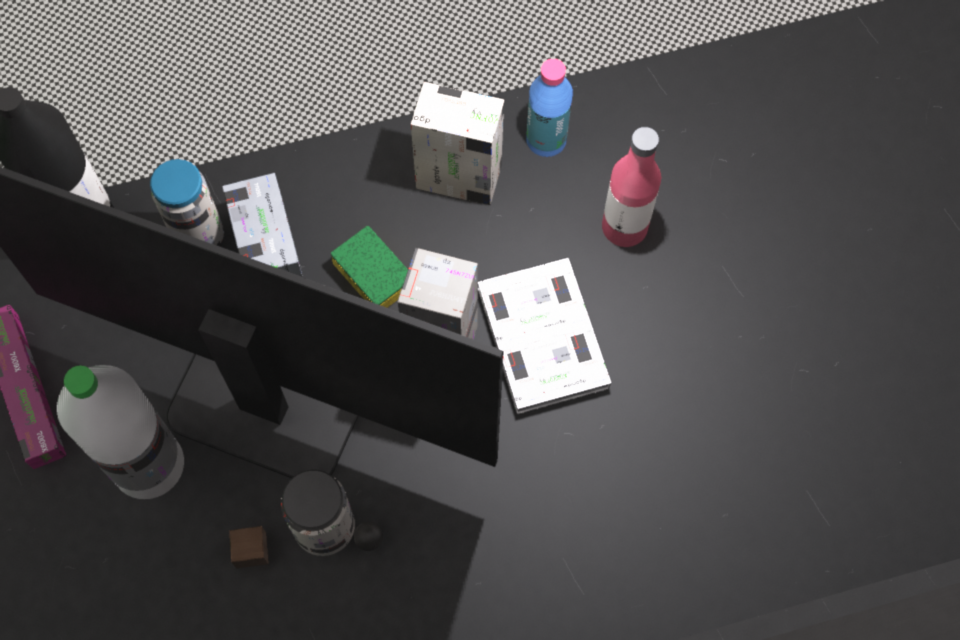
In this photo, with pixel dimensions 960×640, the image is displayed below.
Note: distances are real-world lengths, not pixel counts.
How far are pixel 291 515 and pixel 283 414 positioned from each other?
0.638 ft

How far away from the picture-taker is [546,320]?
1711 millimetres

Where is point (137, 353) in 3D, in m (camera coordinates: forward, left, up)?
(1.716, 0.429, -0.042)

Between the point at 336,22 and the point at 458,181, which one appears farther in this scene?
the point at 336,22

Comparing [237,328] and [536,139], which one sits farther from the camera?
[536,139]

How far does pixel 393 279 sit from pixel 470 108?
0.774 feet

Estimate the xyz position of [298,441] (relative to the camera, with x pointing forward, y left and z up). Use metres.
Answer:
(1.664, 0.221, -0.148)

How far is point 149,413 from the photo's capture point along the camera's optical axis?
1.488 m

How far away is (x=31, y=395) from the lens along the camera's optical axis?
1.657 metres

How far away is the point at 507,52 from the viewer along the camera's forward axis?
115.25 inches

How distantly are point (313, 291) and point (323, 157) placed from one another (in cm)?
58.8

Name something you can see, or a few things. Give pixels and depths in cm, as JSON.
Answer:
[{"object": "bottle", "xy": [120, 430], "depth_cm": 143.1}]

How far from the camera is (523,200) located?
1797 millimetres

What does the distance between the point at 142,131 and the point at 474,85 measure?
70.1 cm

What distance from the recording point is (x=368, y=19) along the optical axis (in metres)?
2.957

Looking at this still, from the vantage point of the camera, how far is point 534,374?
1.685m

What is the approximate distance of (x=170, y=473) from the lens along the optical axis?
1.619 m

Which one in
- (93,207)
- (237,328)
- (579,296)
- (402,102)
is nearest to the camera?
(93,207)
